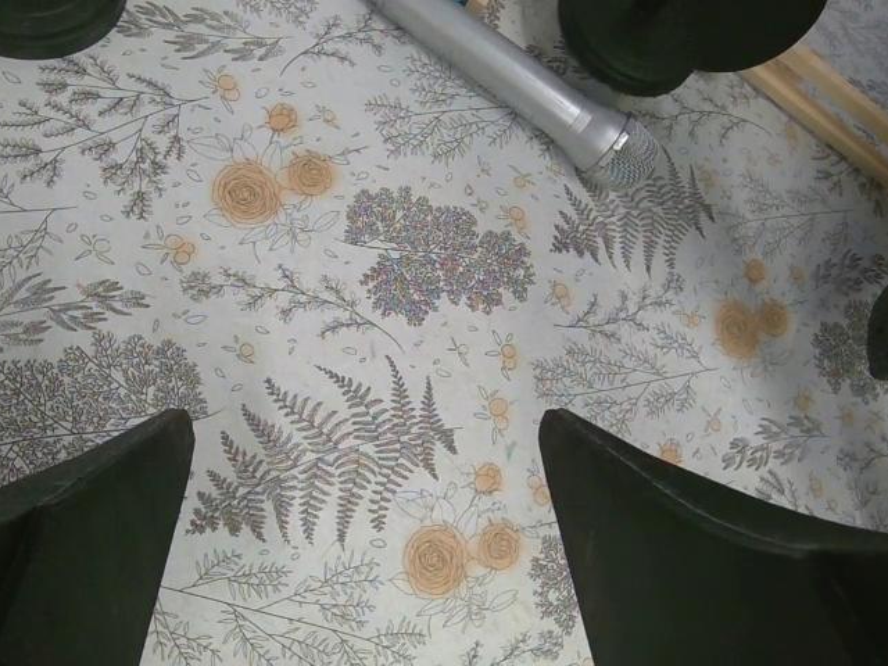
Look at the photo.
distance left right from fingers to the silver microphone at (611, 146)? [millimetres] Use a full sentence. Measured left/right from the fingertips, the silver microphone at (611, 146) sits 154 mm to the right.
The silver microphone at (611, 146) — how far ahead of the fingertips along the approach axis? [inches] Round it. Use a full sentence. Measured along the approach axis, the fingertips are short of the silver microphone at (611, 146) by 10 in.
